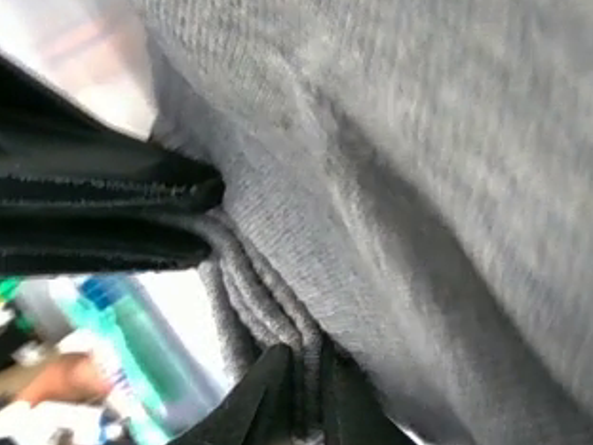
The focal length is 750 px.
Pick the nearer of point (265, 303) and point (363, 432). point (363, 432)
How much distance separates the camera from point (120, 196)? ~0.136 m
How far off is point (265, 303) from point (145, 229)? ~0.027 m
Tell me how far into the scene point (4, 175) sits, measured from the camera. ~0.129 m
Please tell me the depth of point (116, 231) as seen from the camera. ~0.142 m
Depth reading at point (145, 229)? ~0.145 m
